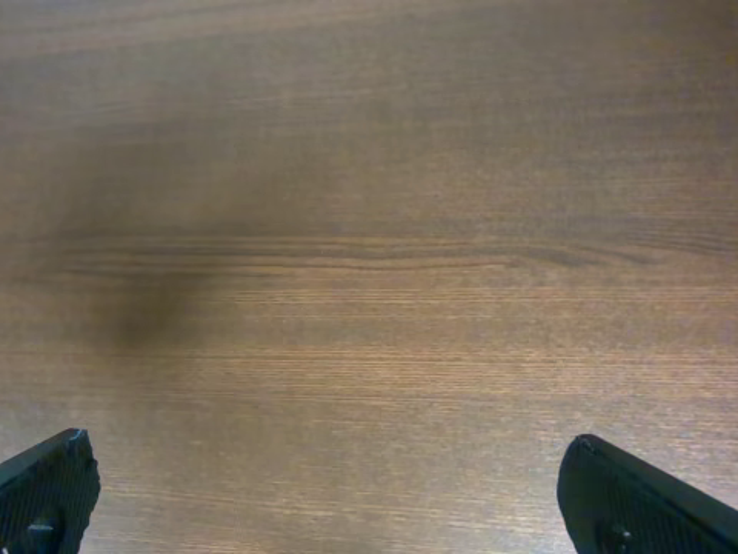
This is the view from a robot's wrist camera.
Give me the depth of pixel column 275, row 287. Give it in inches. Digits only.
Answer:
15.7
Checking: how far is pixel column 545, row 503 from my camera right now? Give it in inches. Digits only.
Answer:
13.0
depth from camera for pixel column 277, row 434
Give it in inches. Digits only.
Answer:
14.1
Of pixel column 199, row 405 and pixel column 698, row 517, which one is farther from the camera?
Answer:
pixel column 199, row 405
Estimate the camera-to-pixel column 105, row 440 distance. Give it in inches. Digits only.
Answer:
14.3
